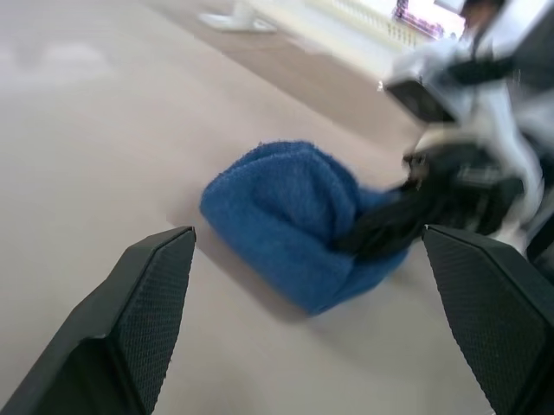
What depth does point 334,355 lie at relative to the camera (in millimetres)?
147

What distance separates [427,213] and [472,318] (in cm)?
9.7

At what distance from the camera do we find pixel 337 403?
0.13 meters

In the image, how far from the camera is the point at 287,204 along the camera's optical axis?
0.17 metres

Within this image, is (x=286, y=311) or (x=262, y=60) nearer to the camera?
(x=286, y=311)

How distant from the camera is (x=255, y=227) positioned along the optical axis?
165 millimetres

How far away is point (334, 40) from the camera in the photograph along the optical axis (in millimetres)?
361

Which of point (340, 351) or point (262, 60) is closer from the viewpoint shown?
point (340, 351)

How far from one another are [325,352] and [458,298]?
0.08 metres

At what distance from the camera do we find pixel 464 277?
0.265 ft

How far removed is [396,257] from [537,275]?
4.10 inches

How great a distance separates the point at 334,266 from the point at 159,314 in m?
0.10

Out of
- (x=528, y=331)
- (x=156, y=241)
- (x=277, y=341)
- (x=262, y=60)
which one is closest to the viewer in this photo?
(x=528, y=331)

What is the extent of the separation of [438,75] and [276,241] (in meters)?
0.11

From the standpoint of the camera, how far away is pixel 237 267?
16.6cm

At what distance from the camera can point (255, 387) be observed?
0.12 meters

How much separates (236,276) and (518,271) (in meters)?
0.12

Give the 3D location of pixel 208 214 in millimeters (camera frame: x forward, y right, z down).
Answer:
(168, -34, 3)

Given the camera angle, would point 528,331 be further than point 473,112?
No

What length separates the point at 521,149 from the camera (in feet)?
0.56

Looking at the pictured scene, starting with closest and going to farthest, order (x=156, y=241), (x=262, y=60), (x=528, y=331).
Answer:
(x=528, y=331), (x=156, y=241), (x=262, y=60)

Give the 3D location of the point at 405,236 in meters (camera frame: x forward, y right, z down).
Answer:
(0.165, 0.062, 0.013)

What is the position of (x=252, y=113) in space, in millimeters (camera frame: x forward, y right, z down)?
(294, -21, -83)
